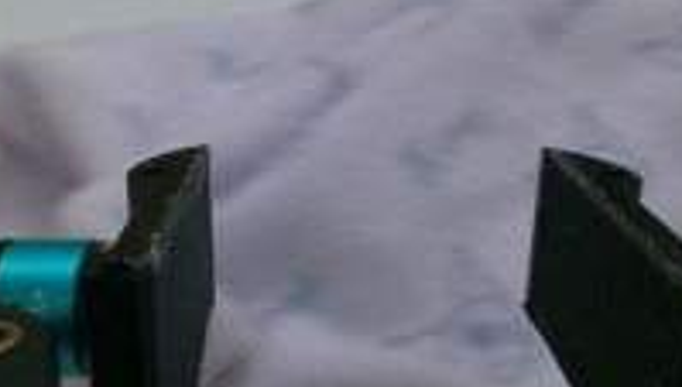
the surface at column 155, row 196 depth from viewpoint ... 8.7cm
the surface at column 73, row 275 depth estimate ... 7.5cm
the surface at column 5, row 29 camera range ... 24.1cm
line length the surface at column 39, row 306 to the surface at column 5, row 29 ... 19.7cm
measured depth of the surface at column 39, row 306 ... 7.5cm
